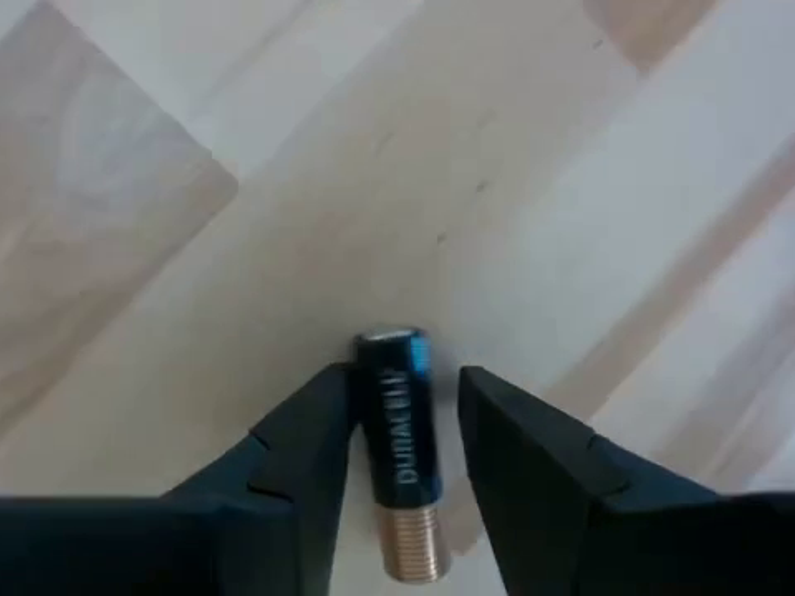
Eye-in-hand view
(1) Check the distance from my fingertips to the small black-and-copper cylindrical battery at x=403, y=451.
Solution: 22 mm
